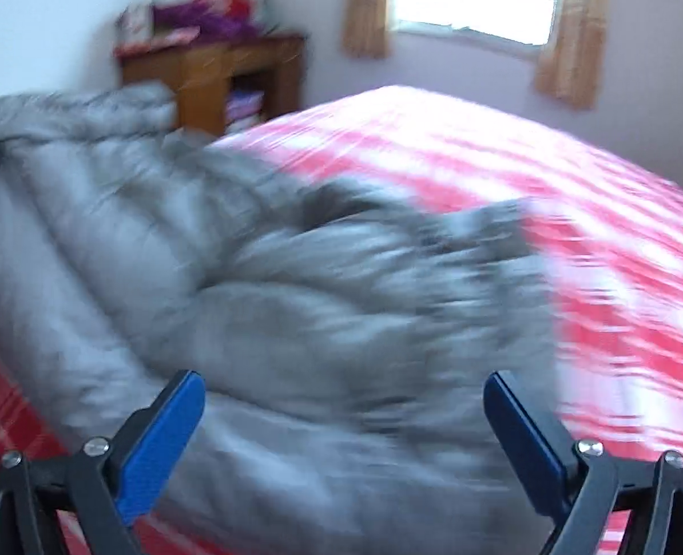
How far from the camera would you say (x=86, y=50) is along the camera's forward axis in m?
1.156

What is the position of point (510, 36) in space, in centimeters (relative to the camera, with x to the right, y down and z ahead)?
(104.2, -148.4, 160.1)

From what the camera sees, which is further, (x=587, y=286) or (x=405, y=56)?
(x=405, y=56)

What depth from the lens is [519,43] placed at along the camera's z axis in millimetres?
1551

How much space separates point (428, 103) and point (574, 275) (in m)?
0.936

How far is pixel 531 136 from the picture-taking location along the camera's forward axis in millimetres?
895

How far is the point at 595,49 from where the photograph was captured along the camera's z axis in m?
1.267

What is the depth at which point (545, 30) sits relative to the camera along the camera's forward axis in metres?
1.448

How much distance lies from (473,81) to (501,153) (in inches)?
59.67

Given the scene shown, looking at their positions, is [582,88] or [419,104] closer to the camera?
[419,104]

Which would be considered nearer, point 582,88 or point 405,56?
point 582,88

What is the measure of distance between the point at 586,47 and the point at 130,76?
2.497 meters

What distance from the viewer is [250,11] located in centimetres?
178.4

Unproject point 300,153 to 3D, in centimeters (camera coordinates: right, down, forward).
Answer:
(-6.7, -19.9, 53.8)

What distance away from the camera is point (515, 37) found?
159.2cm

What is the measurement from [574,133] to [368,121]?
5.571 feet

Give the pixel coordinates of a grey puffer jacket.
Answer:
(238, 257)

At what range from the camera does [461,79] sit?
1815mm
